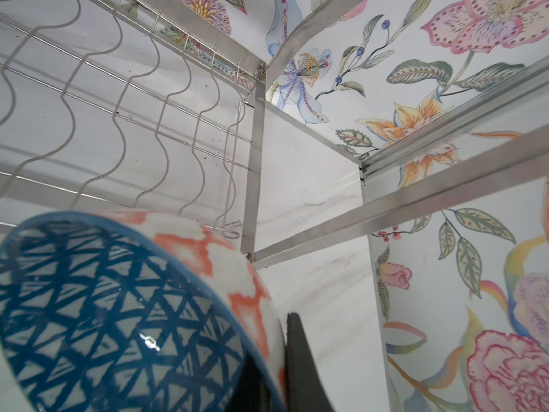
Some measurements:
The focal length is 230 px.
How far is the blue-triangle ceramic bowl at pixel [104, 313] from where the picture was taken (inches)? 4.3 in
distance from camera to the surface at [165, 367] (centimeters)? 11.8 cm
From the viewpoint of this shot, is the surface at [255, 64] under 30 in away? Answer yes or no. yes
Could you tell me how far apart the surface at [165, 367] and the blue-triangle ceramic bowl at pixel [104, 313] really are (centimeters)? 3.8 cm
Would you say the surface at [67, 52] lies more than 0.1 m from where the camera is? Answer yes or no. yes
